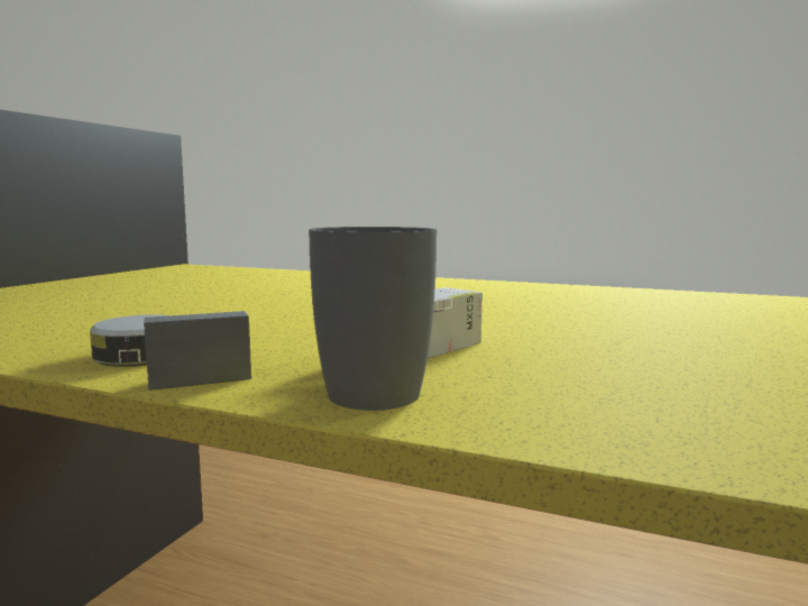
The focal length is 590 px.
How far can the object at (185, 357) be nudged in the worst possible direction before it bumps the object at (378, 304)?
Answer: Roughly 6.9 centimetres.
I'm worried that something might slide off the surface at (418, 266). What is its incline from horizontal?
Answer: Roughly 89 deg.
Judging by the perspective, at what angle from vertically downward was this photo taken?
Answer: Roughly 80 deg.
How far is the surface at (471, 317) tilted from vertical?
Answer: Roughly 0 deg.
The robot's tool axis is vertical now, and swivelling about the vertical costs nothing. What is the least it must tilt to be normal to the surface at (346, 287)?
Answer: Roughly 88 deg.
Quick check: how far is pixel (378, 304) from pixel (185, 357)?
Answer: Roughly 18.5 centimetres.
